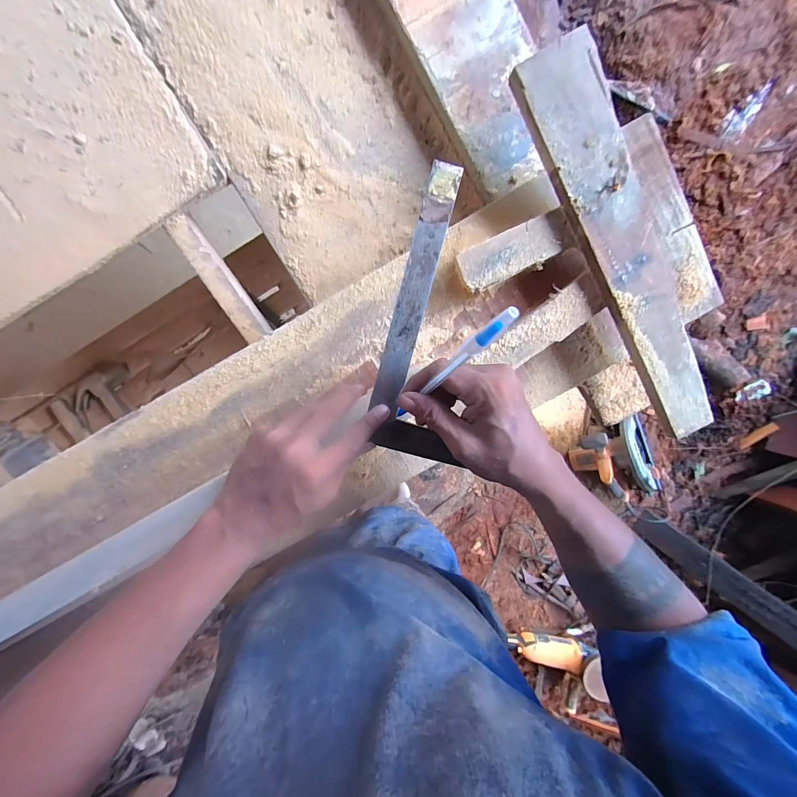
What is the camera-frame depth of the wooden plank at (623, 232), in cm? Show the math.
Edges: (545, 46), (686, 435)
Physical size across the line of sight ≈ 40.4 cm
Size in pixels = √((686 − 545)² + (435 − 46)²) = 414 px
Focal length ≈ 340 px
Depth = focal length × physical size / size in pixels = 340 × 40.4 / 414 = 33.2 cm
